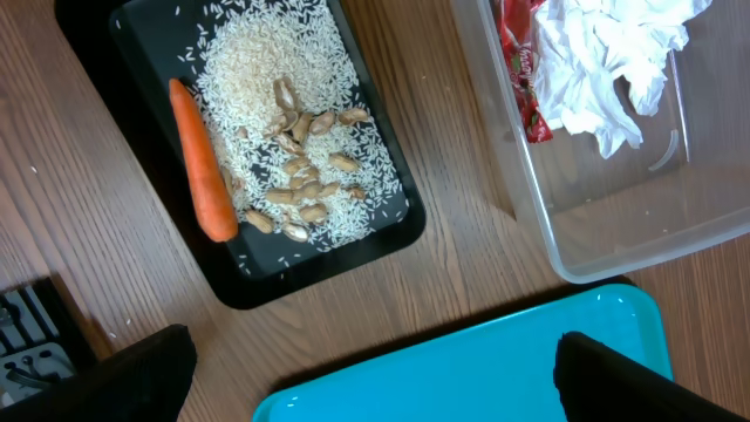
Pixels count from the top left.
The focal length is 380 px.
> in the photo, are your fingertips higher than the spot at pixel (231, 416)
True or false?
True.
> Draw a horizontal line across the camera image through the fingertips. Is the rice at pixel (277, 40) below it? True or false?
False.
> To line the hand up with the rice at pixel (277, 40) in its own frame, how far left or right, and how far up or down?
The alignment correction needed for the rice at pixel (277, 40) in the end effector's frame is 3.1 inches to the left and 2.5 inches up.
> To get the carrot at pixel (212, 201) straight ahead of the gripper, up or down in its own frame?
For pointing at the carrot at pixel (212, 201), the required vertical shift in the end effector's frame is down.
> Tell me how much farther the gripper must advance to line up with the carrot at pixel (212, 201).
Roughly 8.2 inches.
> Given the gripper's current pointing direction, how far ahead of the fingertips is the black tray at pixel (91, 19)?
Close to 9.8 inches.
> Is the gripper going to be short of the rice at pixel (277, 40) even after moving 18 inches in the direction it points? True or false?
False
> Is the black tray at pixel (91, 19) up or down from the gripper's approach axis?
In gripper coordinates, pointing straight at the black tray at pixel (91, 19) requires the gripper to move up.
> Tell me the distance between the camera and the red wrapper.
The red wrapper sits about 10.6 inches away.
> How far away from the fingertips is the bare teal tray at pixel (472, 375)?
Estimated at 13.1 inches.
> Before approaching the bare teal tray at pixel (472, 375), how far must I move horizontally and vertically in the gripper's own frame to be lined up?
Move 3.8 inches to the right and 9.7 inches down.
